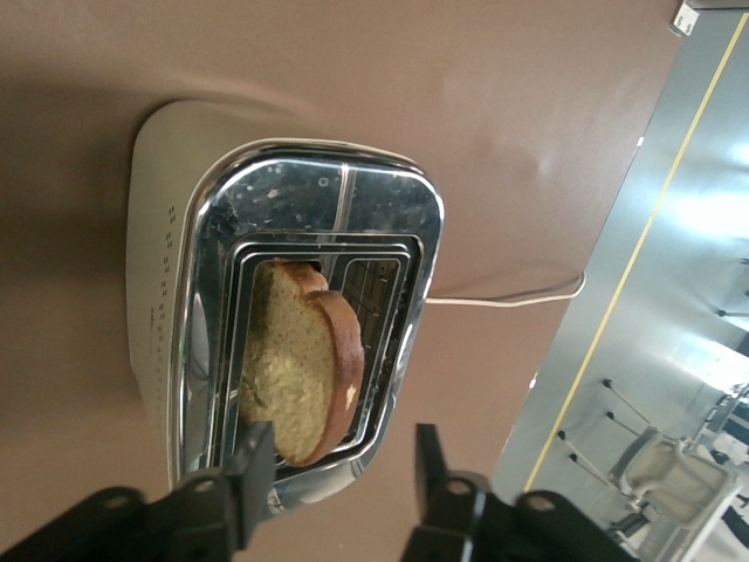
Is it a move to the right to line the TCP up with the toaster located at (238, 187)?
no
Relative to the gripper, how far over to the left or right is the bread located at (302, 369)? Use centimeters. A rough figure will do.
3cm to the left
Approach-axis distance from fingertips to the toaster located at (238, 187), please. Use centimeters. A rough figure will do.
5cm
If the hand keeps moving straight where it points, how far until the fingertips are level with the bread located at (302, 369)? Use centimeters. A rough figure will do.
7cm
